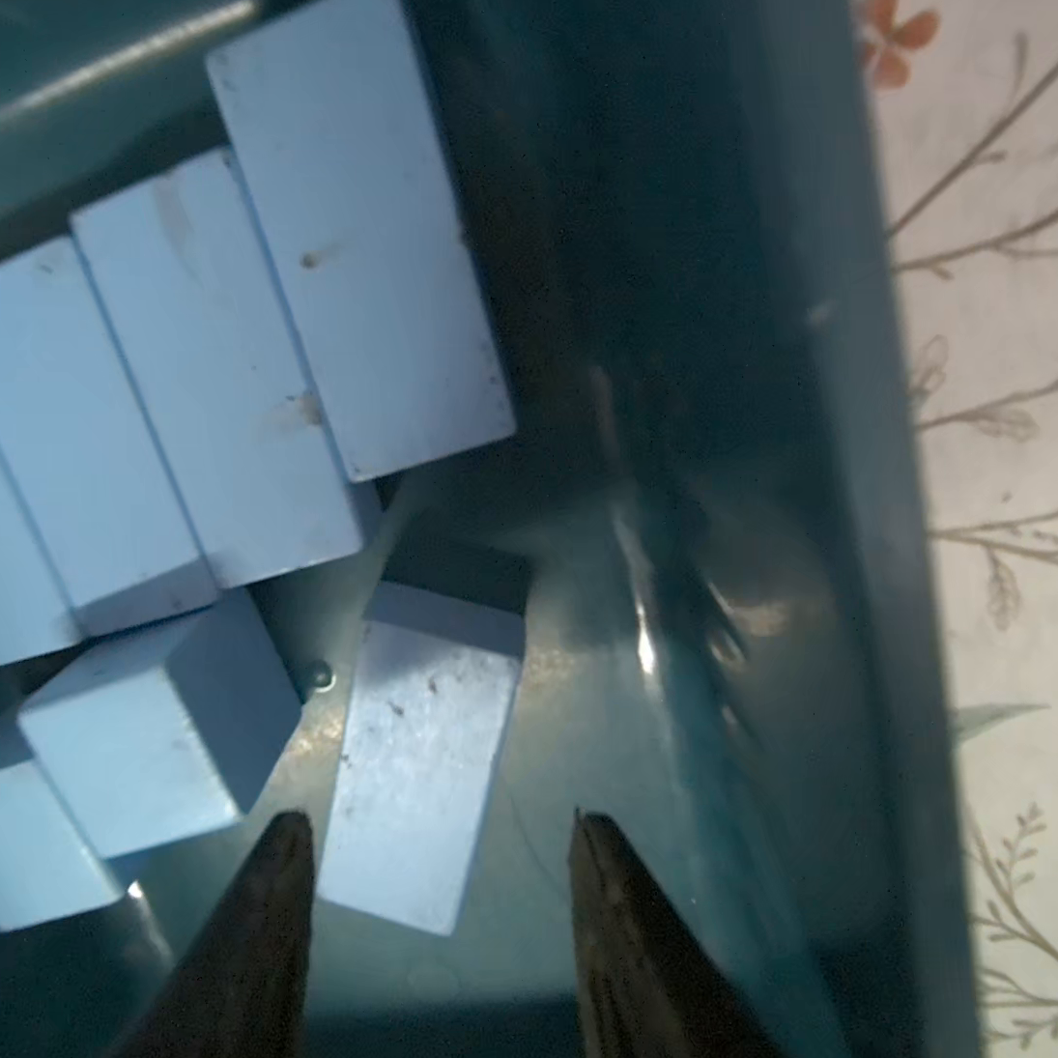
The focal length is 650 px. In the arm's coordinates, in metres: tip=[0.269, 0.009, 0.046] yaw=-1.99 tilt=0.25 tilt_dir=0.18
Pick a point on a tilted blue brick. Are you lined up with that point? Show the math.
Tilted blue brick: at (426, 721)
Spot straight below the gripper: (461, 769)
Offset right in the image ≈ -0.007 m
Offset up in the image ≈ 0.008 m
Image right, in the arm's axes = (cos(yaw), sin(yaw)) = (cos(-1.99), sin(-1.99)) = (-0.407, -0.913)
Image up, in the arm's axes = (-sin(yaw), cos(yaw)) = (0.913, -0.407)
Move = offset right × image right + offset up × image up = -0.007 × (-0.407, -0.913) + 0.008 × (0.913, -0.407) = (0.010, 0.003) m
Goal = tip + move = (0.269, 0.009) + (0.010, 0.003) = (0.279, 0.012) m
Distance to move = √(0.010² + 0.003²) = 0.010 m
Lined up (within 0.02 m)? 0.010 < 0.02, so yes
